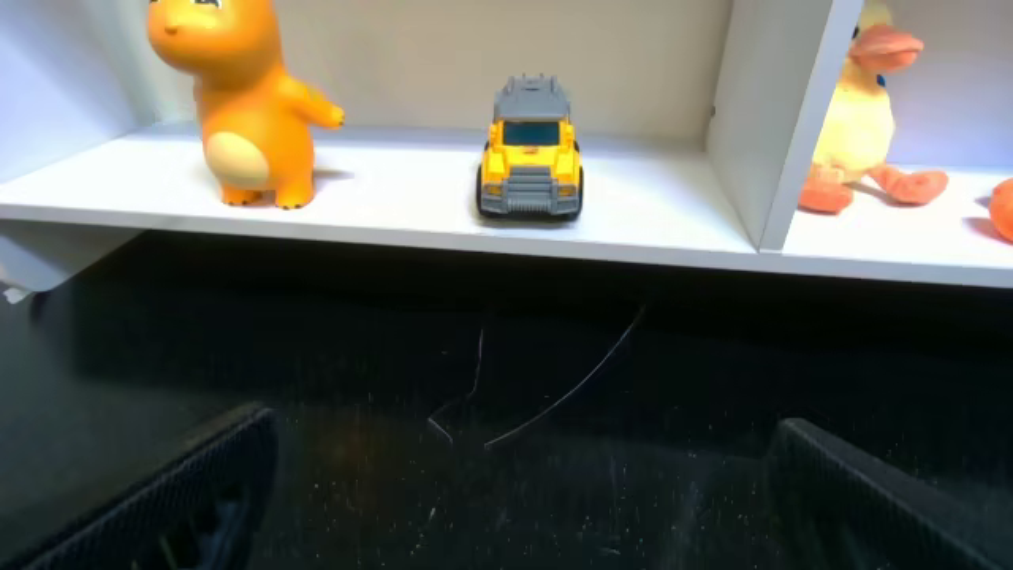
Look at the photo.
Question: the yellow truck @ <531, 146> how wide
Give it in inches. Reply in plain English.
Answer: The real width of the yellow truck @ <531, 146> is roughly 2.0 inches.

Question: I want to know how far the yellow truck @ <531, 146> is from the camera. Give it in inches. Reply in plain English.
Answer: Relative to the camera, the yellow truck @ <531, 146> sits at a depth of 11.3 inches.

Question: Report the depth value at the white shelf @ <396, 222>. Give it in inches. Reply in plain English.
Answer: From where the picture was taken, the white shelf @ <396, 222> is about 12.3 inches away.

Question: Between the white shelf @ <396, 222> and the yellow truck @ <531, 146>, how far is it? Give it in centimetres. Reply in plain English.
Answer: A string stretched from the yellow truck @ <531, 146> to the white shelf @ <396, 222> would measure 9.3 centimetres.

